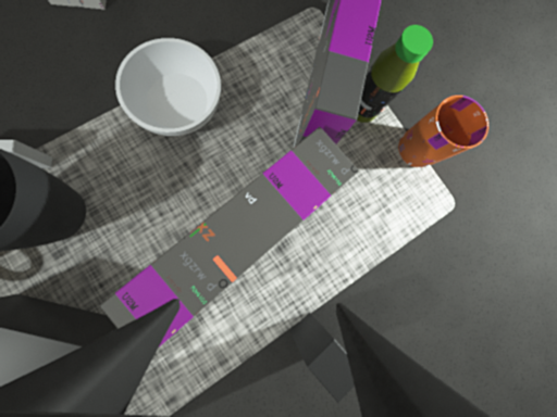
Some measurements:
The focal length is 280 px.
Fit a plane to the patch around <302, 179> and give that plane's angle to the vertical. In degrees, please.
90
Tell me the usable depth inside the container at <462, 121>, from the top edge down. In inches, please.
3.1
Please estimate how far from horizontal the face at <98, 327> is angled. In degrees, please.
90
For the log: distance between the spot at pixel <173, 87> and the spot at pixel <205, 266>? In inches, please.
10.3
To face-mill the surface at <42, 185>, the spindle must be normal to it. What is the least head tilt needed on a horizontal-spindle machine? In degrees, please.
3
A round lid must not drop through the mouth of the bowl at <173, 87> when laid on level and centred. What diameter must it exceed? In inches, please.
4.2
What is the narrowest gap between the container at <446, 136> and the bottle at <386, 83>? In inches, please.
1.6
